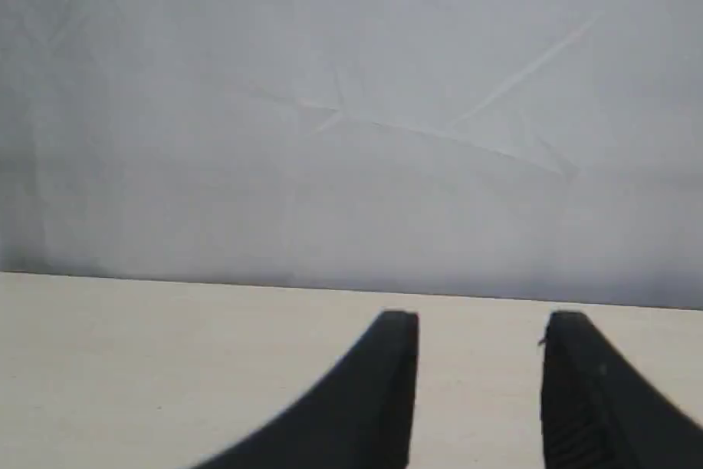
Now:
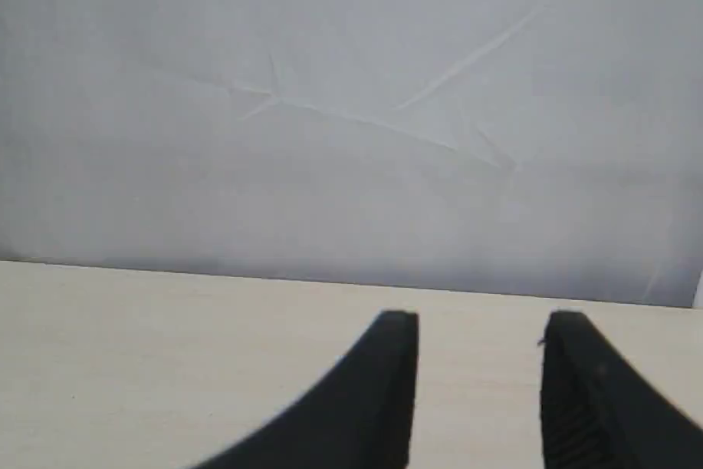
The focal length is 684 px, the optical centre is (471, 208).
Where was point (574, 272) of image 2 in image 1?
[640, 279]
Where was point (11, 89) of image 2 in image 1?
[93, 112]
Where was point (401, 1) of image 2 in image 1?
[460, 13]
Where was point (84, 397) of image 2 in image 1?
[166, 406]
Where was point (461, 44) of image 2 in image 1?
[521, 53]
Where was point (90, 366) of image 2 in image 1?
[170, 376]
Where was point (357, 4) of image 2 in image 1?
[417, 18]
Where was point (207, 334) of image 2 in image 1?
[279, 344]
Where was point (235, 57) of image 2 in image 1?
[301, 74]
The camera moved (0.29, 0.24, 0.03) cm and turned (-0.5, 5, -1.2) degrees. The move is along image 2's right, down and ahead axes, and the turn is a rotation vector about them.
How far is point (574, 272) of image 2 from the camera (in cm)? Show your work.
Match in image 1: (640, 279)
Lens distortion: small
Corrected for the turn = (640, 279) rotated by (0.5, -5, 1.2) degrees = (576, 275)
Shift in y = 275 - 272 = 3 px, too small to triangulate
Depth by eye ≈ 73.1 cm
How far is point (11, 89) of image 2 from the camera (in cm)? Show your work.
Match in image 1: (93, 112)
Lens distortion: small
Corrected for the turn = (93, 112) rotated by (0.5, -5, 1.2) degrees = (13, 91)
Shift in x = 13 - 11 = 2 px, too small to triangulate
Depth by eye ≈ 64.6 cm
